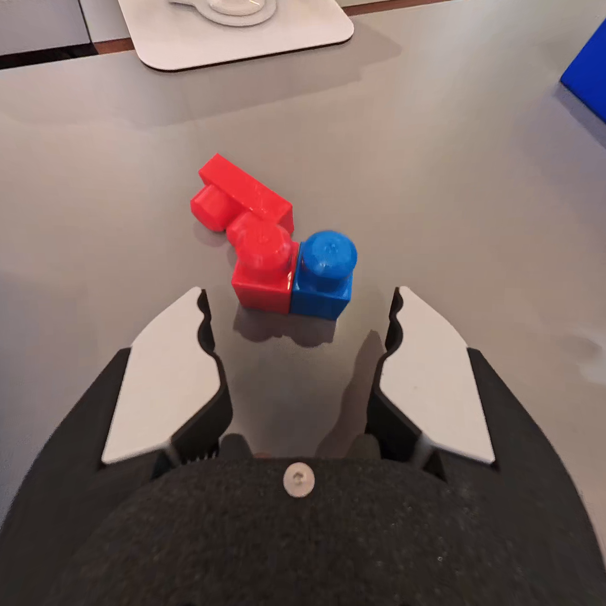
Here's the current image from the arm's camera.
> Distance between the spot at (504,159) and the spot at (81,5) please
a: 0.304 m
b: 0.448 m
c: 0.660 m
b: 0.448 m
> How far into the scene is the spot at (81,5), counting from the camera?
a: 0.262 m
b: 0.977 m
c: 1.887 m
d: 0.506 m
a: 0.262 m
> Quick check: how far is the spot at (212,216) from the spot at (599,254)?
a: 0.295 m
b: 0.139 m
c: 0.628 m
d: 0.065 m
a: 0.295 m
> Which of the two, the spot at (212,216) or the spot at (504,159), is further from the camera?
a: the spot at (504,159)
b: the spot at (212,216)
a: the spot at (504,159)
